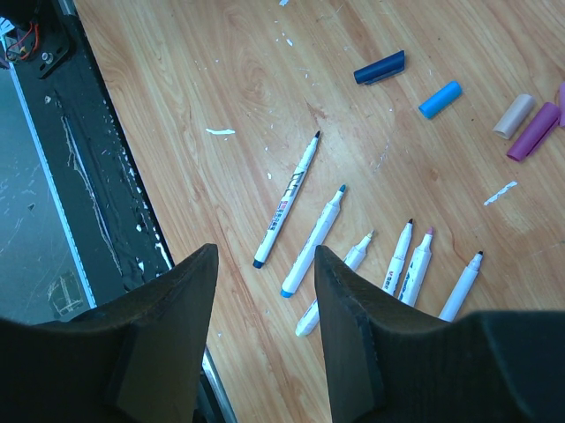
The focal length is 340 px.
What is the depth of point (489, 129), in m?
0.255
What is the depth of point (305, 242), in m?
0.300
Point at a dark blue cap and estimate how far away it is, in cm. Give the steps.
Location: (391, 65)
Endpoints: (357, 80), (404, 59)
Apparent size = √((404 − 357)² + (80 − 59)²) = 51 px
True size ≈ 3.9 cm
Distance from the camera = focal length × true size ÷ apparent size = 340 × 3.9 ÷ 51 = 26.0 cm
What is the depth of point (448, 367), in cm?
4.0
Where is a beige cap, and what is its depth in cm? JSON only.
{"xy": [524, 101], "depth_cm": 23.9}
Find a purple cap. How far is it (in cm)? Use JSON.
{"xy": [546, 119], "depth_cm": 23.3}
